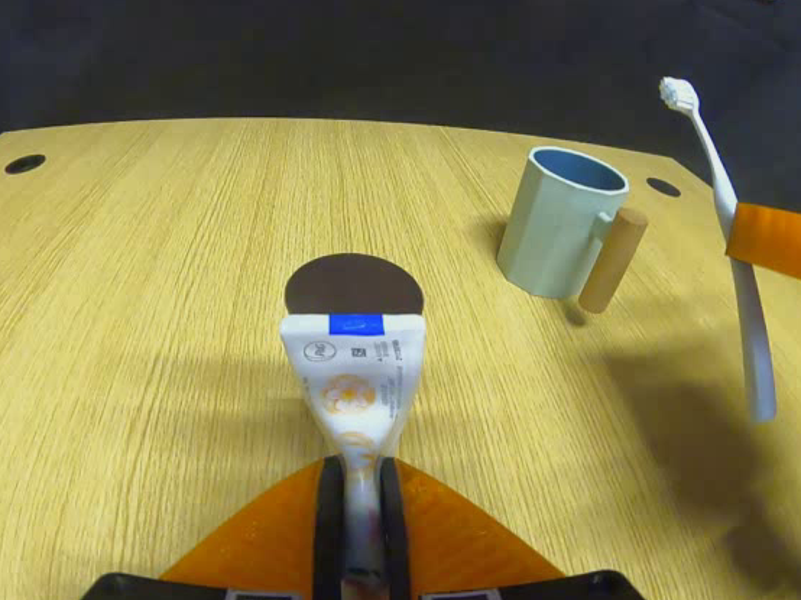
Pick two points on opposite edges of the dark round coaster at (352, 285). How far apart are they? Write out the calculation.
Real size ≈ 9.9 cm
Edge pixels: (287, 284), (418, 284)
Size in the image = 418 - 287 = 131 px
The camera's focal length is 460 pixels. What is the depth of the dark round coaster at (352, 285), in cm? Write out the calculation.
Depth = focal length × real size / size in the image = 460 × 9.9 / 131 = 34.8 cm
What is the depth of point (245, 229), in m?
0.40
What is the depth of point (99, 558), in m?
0.16
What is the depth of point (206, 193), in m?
0.45
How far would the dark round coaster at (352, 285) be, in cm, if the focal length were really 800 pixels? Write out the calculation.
Depth = focal length × real size / size in the image = 800 × 9.9 / 131 = 60.5 cm
